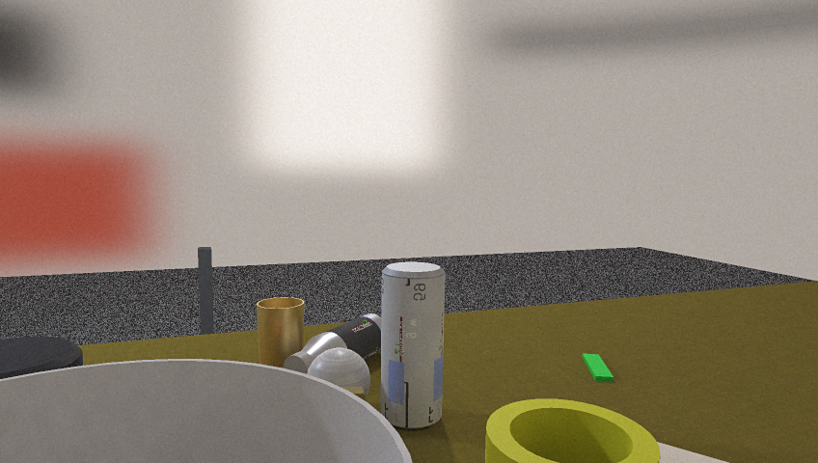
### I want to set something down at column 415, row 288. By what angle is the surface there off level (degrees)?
~90 degrees

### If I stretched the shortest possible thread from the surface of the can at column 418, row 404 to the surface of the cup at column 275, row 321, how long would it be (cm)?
~12.4cm

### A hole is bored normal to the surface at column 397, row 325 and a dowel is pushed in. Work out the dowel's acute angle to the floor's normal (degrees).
~90 degrees

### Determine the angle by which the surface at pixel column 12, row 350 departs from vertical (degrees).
~90 degrees

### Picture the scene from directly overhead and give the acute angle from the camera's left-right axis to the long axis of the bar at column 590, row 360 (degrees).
~83 degrees

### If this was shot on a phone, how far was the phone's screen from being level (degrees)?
~83 degrees

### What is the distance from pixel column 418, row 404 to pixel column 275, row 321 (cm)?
~18.3cm

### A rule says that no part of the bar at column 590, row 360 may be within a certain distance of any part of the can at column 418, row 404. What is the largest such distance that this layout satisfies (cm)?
~18.5cm

